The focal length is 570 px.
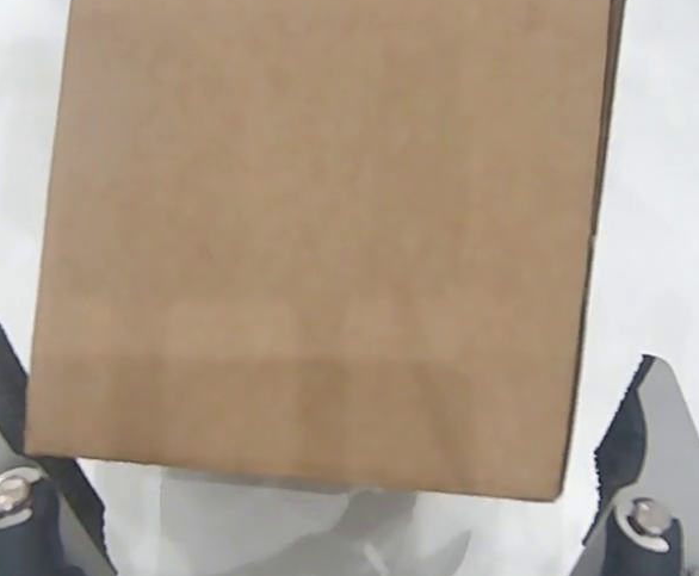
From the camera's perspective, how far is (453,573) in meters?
0.144

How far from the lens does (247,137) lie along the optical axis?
8.5 centimetres

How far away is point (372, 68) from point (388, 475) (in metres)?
0.061

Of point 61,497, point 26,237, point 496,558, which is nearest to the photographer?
point 61,497

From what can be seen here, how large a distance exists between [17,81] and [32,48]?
1.5cm

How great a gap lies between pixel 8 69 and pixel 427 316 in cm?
19.0

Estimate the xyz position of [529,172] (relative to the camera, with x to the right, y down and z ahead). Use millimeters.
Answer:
(27, -18, 88)

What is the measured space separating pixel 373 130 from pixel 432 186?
0.48 inches

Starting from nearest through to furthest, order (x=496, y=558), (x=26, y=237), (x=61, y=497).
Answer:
(x=61, y=497) → (x=496, y=558) → (x=26, y=237)

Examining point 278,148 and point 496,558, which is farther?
point 496,558

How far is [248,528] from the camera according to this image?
5.70 inches

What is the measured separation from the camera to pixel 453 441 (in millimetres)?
86

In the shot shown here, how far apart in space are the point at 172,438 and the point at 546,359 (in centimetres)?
5.8

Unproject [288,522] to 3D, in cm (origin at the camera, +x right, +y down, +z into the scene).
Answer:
(-1.6, 6.2, 14.6)

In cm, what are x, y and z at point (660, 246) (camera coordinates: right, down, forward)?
(10.5, -1.4, 19.3)

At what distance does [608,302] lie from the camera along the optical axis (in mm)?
182

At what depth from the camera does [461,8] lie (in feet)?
0.291

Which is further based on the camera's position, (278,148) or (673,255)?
(673,255)

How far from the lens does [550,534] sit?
15.0 centimetres

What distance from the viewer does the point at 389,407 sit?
0.280 feet

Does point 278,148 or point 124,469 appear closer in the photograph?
point 278,148

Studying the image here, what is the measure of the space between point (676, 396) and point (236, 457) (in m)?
0.080

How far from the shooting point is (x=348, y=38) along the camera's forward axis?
8.7cm
